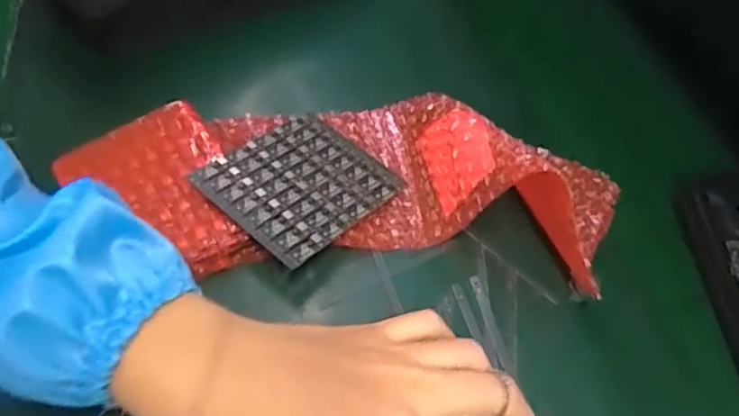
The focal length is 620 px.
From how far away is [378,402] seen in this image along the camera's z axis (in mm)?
251

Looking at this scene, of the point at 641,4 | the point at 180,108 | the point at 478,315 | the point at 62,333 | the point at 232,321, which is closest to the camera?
the point at 62,333

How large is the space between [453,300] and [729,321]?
15.7cm

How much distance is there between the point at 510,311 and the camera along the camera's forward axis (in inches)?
14.23

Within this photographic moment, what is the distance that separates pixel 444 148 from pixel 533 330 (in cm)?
12.5

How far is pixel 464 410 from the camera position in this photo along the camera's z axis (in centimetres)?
27.0

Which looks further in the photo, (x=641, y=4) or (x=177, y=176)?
(x=641, y=4)

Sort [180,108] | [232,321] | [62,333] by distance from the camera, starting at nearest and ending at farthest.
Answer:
1. [62,333]
2. [232,321]
3. [180,108]

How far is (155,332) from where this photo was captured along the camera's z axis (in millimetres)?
261

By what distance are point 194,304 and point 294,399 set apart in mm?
65

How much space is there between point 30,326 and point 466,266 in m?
0.234

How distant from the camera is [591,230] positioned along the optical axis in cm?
39.3

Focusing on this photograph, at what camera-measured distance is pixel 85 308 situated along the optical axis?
0.253 m

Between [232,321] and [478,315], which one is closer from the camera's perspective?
[232,321]

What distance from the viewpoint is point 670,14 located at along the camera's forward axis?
569 millimetres

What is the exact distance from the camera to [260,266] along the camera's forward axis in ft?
1.236

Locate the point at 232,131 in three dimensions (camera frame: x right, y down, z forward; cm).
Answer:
(-9.6, -5.4, 43.0)

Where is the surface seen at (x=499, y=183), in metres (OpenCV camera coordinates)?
(0.073, -0.014, 0.348)

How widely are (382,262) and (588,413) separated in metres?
0.141

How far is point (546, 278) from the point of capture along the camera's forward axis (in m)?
0.369

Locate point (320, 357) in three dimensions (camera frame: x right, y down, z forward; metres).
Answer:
(-0.021, 0.064, 0.265)

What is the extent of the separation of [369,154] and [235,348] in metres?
0.202

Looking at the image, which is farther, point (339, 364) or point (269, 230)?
point (269, 230)
